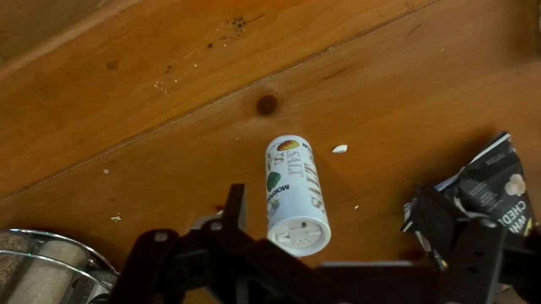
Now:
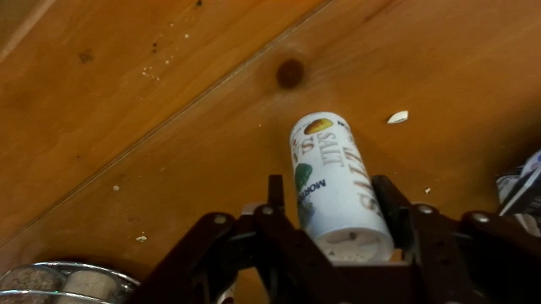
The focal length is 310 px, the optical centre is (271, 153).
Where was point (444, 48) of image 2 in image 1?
[375, 106]
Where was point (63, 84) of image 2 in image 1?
[86, 82]
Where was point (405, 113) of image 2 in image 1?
[345, 146]
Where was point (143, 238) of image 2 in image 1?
[118, 218]
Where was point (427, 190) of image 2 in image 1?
[356, 206]
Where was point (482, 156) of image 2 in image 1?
[396, 186]
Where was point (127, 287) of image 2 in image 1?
[92, 261]
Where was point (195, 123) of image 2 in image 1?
[186, 129]
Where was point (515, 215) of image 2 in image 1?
[415, 232]
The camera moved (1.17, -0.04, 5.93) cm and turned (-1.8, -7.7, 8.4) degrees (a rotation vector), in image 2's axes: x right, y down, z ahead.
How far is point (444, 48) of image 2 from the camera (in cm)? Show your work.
Match in image 1: (375, 106)
Lens distortion: small
Without the rotation = (375, 106) rotated by (1.8, 7.7, -8.4) degrees = (415, 74)
Shift in x = 415 - 444 = -29 px
Pixels from centre = 415 - 271 = 144 px
Depth = (focal length * move right - pixels from centre * move ahead) / shift = (310 * 1.17 - 144 * 5.93) / (-29) = (362.7 - 853.92) / (-29) = -491.22 / (-29) = 16.9 cm
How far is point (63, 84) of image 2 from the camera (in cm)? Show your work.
Match in image 1: (86, 82)
Lens distortion: small
Without the rotation = (86, 82) rotated by (1.8, 7.7, -8.4) degrees = (129, 100)
Shift in x = 129 - 63 = 66 px
Pixels from centre = 129 - 271 = -142 px
Depth = (focal length * move right - pixels from centre * move ahead) / shift = (310 * 1.17 - (-142) * 5.93) / 66 = (362.7 - (-842.06)) / 66 = 1204.76 / 66 = 18.3 cm
